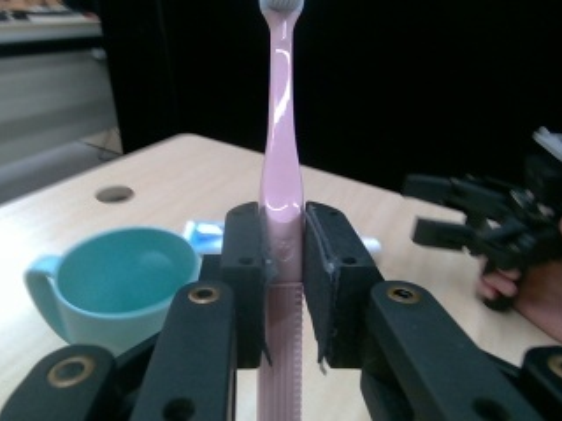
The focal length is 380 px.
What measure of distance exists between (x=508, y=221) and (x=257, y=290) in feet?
0.992

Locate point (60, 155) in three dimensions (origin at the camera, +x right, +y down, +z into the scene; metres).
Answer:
(-1.145, -0.288, 1.878)

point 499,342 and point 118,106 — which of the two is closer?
point 499,342

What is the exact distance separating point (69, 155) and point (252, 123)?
1.109 metres

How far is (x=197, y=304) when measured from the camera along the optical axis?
2.61 inches

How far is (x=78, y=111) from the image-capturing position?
1.570 meters

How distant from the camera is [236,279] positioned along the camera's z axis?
0.244ft

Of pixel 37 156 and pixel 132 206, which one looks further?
pixel 37 156

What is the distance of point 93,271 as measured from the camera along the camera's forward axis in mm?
247

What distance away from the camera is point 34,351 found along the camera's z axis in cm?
27.6

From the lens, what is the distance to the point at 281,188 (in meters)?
0.102

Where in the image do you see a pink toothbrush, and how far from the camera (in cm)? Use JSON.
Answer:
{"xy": [281, 165], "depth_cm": 10.5}

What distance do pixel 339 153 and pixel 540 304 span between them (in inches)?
35.97

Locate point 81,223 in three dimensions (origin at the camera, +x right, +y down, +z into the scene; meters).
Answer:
(-0.234, 0.015, 0.426)

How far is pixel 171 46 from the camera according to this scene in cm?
141.4

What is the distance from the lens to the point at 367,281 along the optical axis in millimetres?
77

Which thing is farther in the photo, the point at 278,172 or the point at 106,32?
the point at 106,32

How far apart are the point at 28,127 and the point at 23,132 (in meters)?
0.029
